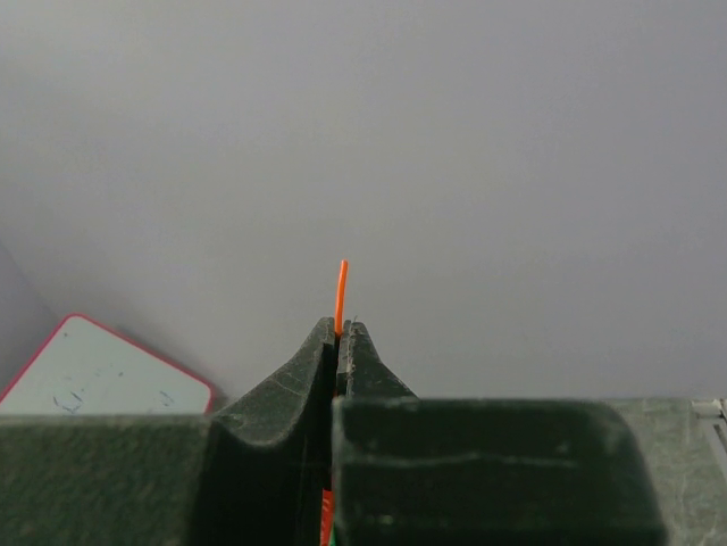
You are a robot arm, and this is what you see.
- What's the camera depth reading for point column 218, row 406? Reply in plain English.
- The distance between the camera and point column 218, row 406 comes out to 98.5 cm.
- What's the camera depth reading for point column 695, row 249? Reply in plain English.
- The distance between the camera and point column 695, row 249 comes out to 63.5 cm.
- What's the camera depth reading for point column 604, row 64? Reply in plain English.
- The distance between the camera and point column 604, row 64 comes out to 52.2 cm.
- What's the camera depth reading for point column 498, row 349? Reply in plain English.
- The distance between the camera and point column 498, row 349 comes out to 79.7 cm.
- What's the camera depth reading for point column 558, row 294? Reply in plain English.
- The distance between the camera and point column 558, row 294 comes out to 71.4 cm.
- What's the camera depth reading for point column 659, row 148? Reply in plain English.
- The distance between the camera and point column 659, row 148 comes out to 56.6 cm.
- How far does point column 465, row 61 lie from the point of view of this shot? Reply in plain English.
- Measured from the camera, point column 465, row 61 is 54.6 cm away.
